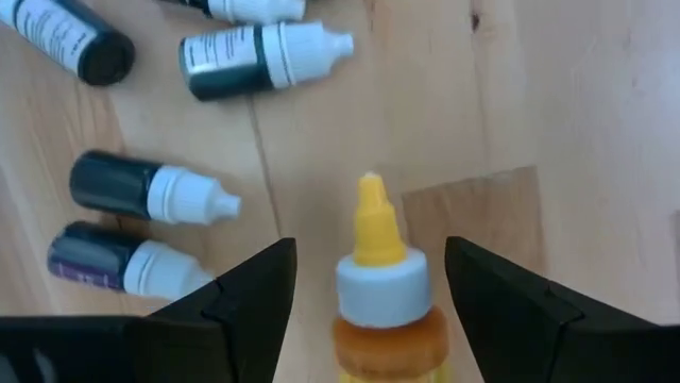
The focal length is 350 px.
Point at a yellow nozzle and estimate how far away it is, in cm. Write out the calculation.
Position in the image: (378, 245)
Edges: (379, 177), (379, 266)
Size in pixels = 266 − 177 = 89 px
Real size ≈ 2.6 cm
Depth = focal length × real size ÷ size in pixels = 350 × 2.6 ÷ 89 = 10.2 cm
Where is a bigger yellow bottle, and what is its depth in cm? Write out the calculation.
Position in the image: (390, 338)
Edges: (337, 282), (429, 277)
Size in pixels = √((429 − 337)² + (282 − 277)²) = 92 px
Real size ≈ 2.6 cm
Depth = focal length × real size ÷ size in pixels = 350 × 2.6 ÷ 92 = 9.9 cm
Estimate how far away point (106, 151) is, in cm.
11.5
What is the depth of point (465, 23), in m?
0.11
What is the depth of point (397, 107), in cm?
11.3
